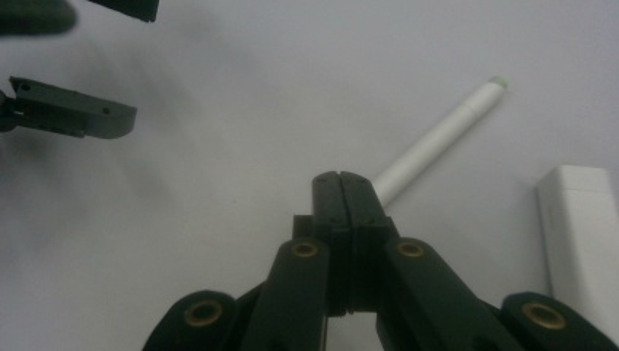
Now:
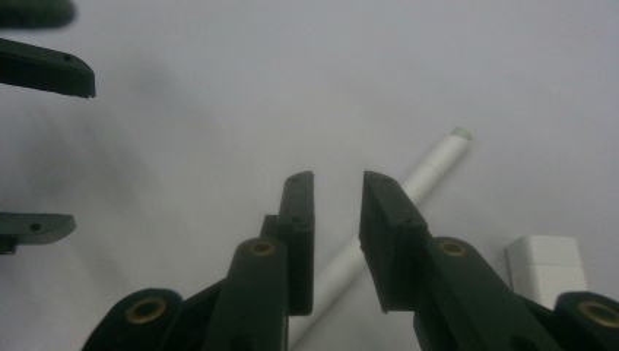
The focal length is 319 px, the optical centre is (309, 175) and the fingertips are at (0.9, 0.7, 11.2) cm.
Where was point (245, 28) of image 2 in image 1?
out of view
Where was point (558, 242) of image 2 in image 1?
[589, 173]
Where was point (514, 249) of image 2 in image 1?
[545, 183]
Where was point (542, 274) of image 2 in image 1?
[573, 198]
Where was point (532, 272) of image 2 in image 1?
[564, 197]
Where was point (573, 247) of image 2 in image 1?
[603, 178]
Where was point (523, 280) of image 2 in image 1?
[554, 207]
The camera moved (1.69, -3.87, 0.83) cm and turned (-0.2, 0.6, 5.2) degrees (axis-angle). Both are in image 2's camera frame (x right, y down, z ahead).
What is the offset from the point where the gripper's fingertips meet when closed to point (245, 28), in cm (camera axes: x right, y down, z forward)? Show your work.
Match in image 1: out of view, so can't triangulate
Depth by eye ~ 22.6 cm
Right of the camera = (x - centre x) * depth / focal length = (245 - 309) * 22.6 / 319 = -4.5 cm
Down from the camera = (y - centre y) * depth / focal length = (28 - 175) * 22.6 / 319 = -10.4 cm
Offset = (right, down, depth) - fingertips = (-4.5, -10.4, 22.6) - (0.9, 0.7, 11.2) = (-5.4, -11.1, 11.4) cm
Between the fingers? no
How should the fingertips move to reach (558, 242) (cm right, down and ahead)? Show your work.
Match in image 1: (589, 173)
Lens distortion: small
Corrected for the turn = (589, 173) rotated by (0.2, -0.6, -5.2) degrees = (582, 147)
Disparity in y = 147 - 242 = -95 px
Pixels from centre = 147 - 175 = -28 px
Depth = (focal length * move down - pixels from centre * move ahead) / disparity = (319 * (-3.87) - (-28) * 0.83) / (-95) = (-1234.53 - (-23.24)) / (-95) = -1211.29 / (-95) = 12.8 cm
Right of the camera ~ 10.2 cm
Down from the camera ~ 2.7 cm
Offset = (right, down, depth) - fingertips = (10.2, 2.7, 12.8) - (0.9, 0.7, 11.2) = (9.3, 2.0, 1.6) cm
Between the fingers? no
